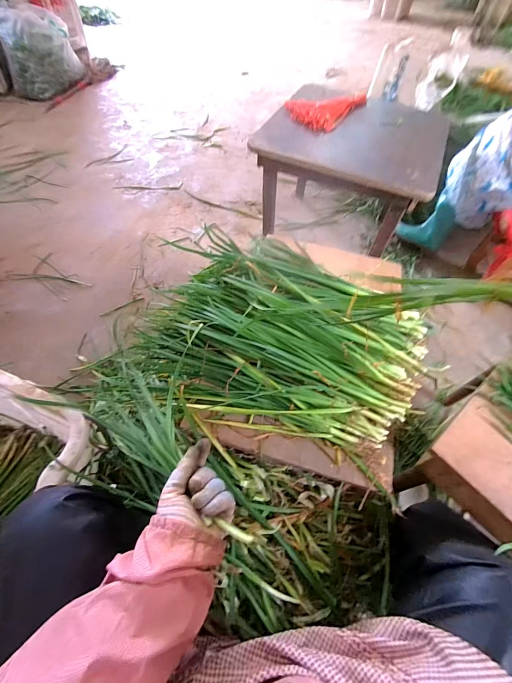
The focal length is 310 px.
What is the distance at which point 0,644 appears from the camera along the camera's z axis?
0.30 metres

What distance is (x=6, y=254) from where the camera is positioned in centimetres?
125.7

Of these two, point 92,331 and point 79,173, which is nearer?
point 92,331

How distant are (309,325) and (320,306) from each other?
0.152 ft

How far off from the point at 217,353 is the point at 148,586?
331mm

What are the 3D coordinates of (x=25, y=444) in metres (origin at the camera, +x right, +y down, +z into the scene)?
(-0.543, 0.243, 0.731)

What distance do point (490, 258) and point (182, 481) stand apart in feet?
4.34

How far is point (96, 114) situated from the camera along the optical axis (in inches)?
80.52

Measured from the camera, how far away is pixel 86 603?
0.29m

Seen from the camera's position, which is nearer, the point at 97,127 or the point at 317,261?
the point at 317,261

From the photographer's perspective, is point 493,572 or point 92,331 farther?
point 92,331

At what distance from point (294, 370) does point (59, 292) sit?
3.434 ft

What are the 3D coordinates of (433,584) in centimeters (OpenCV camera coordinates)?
(22.5, 30.8, 39.3)

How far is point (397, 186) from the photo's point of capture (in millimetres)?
867

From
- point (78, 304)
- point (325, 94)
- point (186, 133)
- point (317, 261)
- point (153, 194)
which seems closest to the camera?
point (317, 261)

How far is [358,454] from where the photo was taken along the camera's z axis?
0.49 meters

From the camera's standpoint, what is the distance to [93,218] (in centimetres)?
137.0

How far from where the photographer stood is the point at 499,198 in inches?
39.48

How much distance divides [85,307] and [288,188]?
113.4cm

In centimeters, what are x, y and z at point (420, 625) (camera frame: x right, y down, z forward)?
(19.0, 32.8, 35.9)

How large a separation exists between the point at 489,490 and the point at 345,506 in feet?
0.72

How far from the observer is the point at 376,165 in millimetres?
912

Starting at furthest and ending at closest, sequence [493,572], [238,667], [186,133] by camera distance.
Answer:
[186,133]
[493,572]
[238,667]
